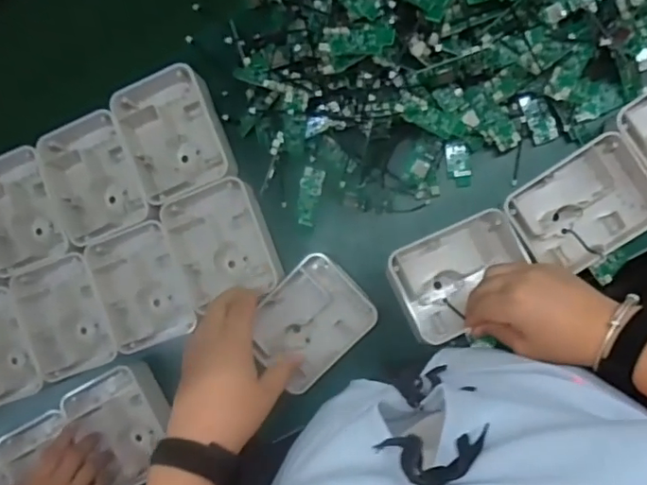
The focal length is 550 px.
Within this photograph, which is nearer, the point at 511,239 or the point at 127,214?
the point at 511,239

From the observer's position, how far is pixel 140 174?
0.595 m

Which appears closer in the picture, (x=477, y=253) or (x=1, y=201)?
(x=477, y=253)

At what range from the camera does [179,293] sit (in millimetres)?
630

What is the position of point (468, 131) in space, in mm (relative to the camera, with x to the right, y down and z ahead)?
(143, -107, 550)

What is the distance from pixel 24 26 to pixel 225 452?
0.688 meters

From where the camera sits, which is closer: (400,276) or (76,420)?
(400,276)

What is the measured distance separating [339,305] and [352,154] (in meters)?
0.158

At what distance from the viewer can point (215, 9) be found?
24.94 inches

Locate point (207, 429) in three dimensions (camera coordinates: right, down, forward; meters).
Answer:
(-0.086, 0.140, 0.405)

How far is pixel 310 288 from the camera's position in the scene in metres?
0.578

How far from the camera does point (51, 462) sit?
0.573 meters

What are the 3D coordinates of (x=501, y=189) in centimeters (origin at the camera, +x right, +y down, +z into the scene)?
(18.3, -5.3, 57.0)

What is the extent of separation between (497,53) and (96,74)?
58.2 cm

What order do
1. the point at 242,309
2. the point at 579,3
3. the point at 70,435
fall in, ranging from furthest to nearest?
1. the point at 70,435
2. the point at 579,3
3. the point at 242,309

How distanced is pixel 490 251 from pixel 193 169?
329 millimetres

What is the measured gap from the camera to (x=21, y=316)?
2.018 feet

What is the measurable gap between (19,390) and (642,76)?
741 millimetres

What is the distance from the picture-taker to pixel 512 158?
22.58 inches

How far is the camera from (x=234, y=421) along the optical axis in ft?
1.382

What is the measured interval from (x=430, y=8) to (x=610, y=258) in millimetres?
288

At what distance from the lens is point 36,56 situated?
2.693ft

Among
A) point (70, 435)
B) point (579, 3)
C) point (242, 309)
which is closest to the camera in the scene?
point (242, 309)
